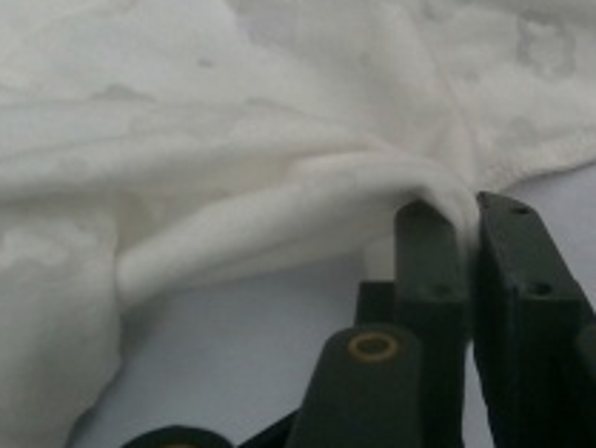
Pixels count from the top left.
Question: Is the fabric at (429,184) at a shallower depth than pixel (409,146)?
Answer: yes

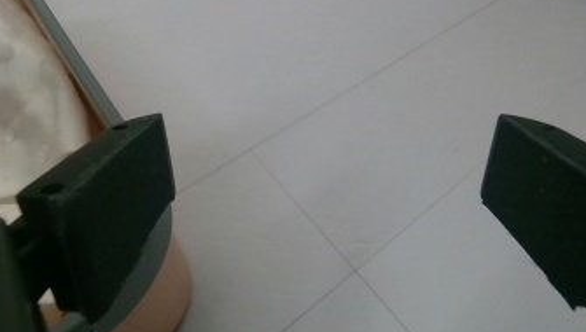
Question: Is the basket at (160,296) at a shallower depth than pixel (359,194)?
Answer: yes

